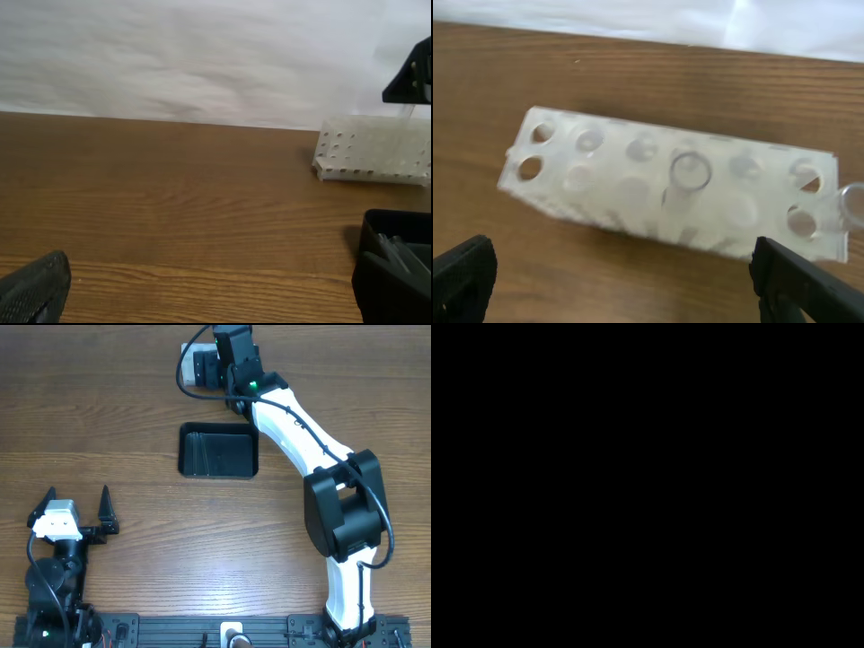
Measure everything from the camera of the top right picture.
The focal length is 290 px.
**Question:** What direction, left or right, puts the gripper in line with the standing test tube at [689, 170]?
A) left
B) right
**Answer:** B)

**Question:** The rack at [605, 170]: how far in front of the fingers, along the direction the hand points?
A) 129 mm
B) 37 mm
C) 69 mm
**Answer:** C)

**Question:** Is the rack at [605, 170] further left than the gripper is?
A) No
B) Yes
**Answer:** B)

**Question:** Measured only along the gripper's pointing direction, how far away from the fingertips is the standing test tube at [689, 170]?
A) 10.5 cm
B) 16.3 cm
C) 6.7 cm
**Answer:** C)

